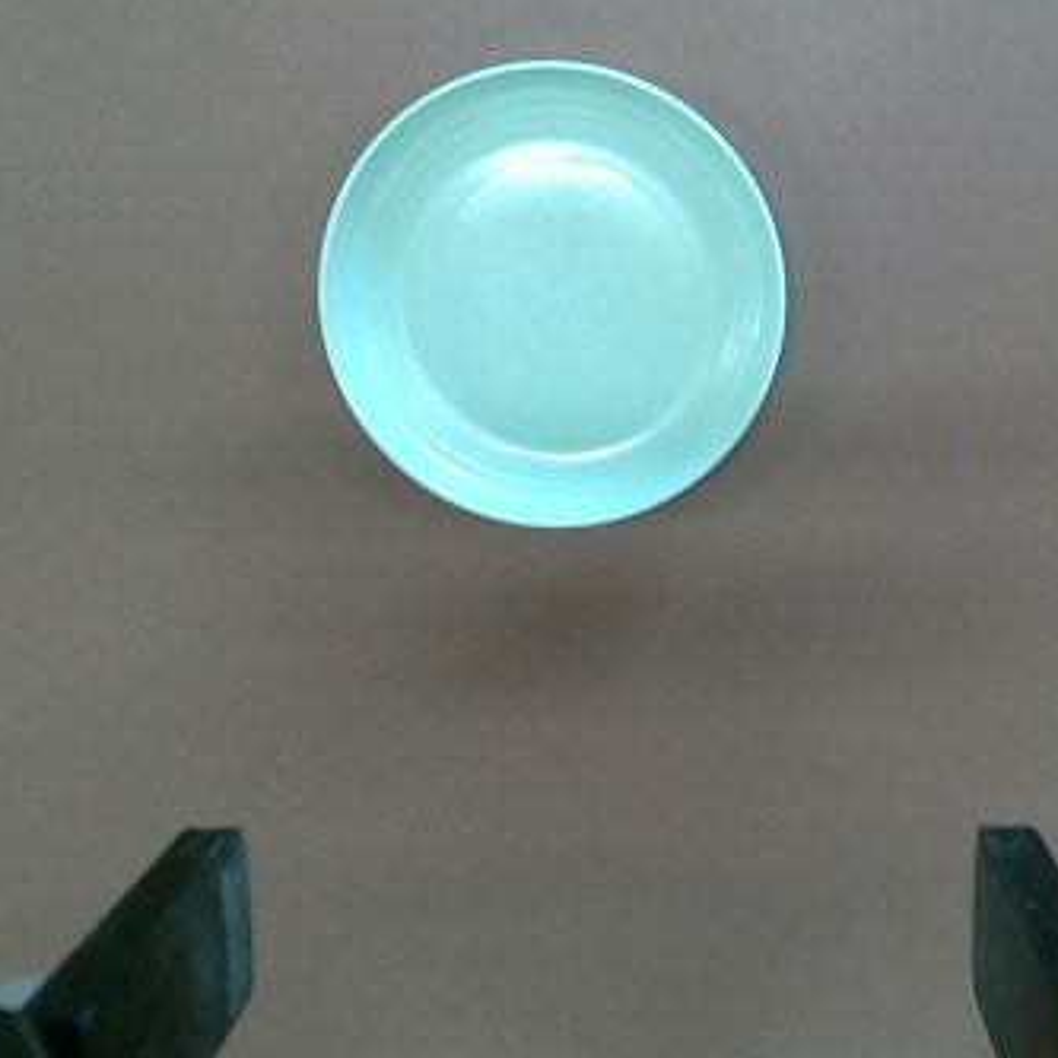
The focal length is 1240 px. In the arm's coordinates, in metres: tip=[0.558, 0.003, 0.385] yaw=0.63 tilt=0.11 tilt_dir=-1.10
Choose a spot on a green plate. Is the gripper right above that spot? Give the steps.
Green plate: pixel (554, 293)
Where the gripper would land: (684, 358)
Error right in the picture ≈ -0.057 m
Error up in the picture ≈ 0.029 m
Picture right, in the arm's axes = (cos(yaw), sin(yaw)) = (cos(0.63), sin(0.63)) = (0.808, 0.589)
Picture up, in the arm's axes = (-sin(yaw), cos(yaw)) = (-0.589, 0.808)
Move = error right * picture right + error up * picture up = -0.057 * (0.808, 0.589) + 0.029 * (-0.589, 0.808) = (-0.063, -0.010) m
New position = tip + move = (0.558, 0.003) + (-0.063, -0.010) = (0.495, -0.007) m
Distance to move = sqrt((-0.063)^2 + (-0.010)^2) = 0.064 m
Lined up (within 0.02 m)? 0.064 >= 0.02, so no
